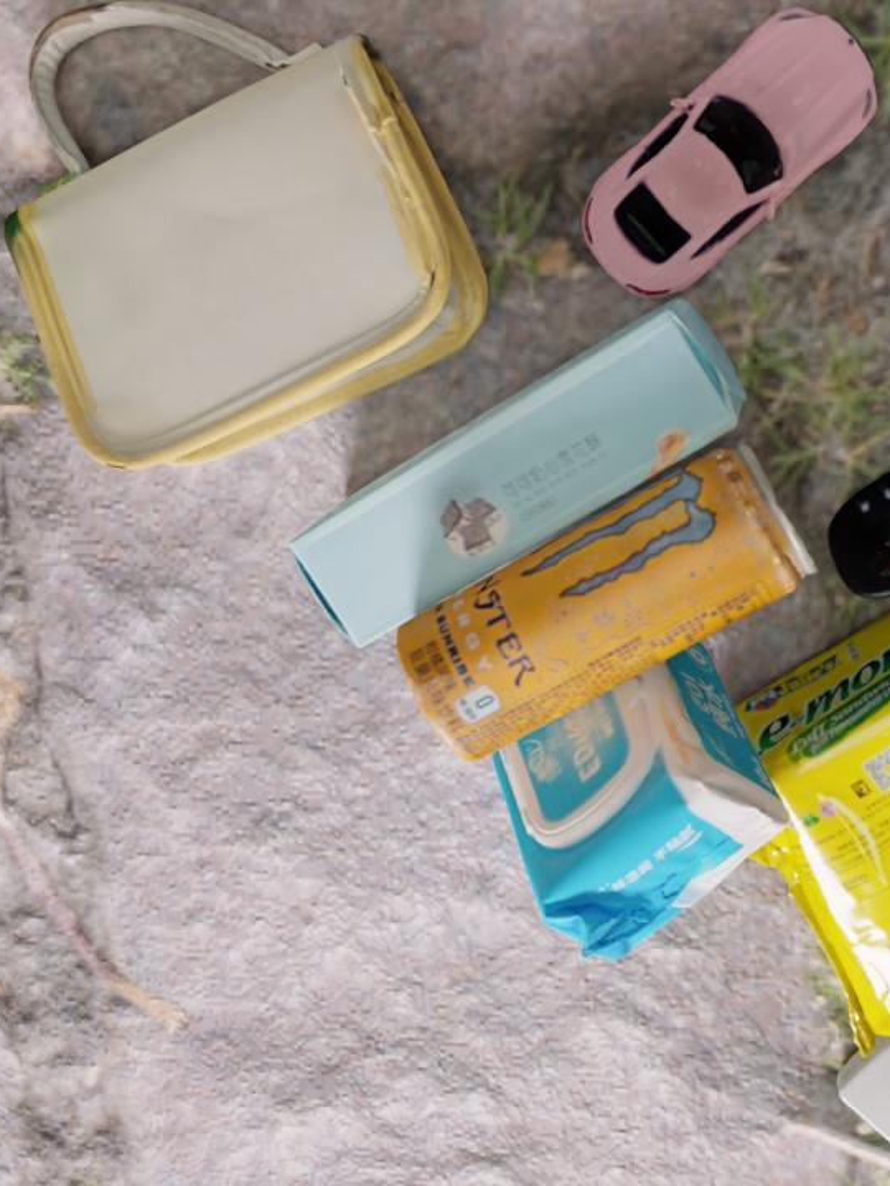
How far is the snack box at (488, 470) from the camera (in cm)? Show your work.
Edge pixels: (318, 595), (725, 352)
True size ≈ 18.2 cm
Size in the image = √((725 - 318)² + (595 - 352)²) = 474 px
Focal length ≈ 1510 px
Depth = focal length · true size / size in the image = 1510 · 18.2 / 474 = 58.0 cm
